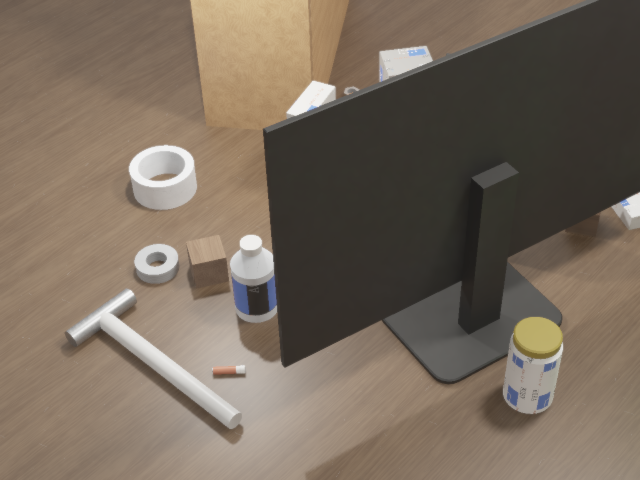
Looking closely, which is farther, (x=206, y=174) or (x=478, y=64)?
(x=206, y=174)

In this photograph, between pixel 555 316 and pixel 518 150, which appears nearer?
pixel 518 150

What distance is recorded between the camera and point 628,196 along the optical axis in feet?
5.167

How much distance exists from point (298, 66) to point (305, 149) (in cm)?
64.3

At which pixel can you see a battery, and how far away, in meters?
(228, 370), 1.476 meters

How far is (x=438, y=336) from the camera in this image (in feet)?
4.949

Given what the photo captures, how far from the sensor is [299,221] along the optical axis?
121.4 centimetres

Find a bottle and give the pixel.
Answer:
(253, 281)

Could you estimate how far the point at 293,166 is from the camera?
115.6cm

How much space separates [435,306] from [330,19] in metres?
0.629

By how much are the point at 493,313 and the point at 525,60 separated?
0.399 meters

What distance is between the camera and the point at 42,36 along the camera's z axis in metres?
2.099

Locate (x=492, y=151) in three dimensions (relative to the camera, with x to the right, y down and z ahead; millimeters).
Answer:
(212, -109, 1332)

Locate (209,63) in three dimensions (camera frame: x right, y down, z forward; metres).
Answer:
(-0.182, -0.291, 1.789)

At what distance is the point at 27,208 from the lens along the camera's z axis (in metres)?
1.739

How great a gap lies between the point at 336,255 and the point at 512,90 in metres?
0.285

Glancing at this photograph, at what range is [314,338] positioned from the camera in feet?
4.470

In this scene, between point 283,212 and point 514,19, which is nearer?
point 283,212

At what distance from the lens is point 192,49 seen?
2054 mm
